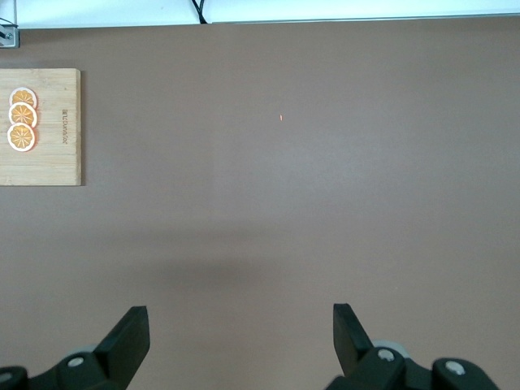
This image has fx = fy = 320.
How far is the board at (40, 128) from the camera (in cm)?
65.1
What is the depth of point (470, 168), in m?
0.62
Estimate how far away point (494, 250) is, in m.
0.62
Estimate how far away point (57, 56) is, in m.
0.64
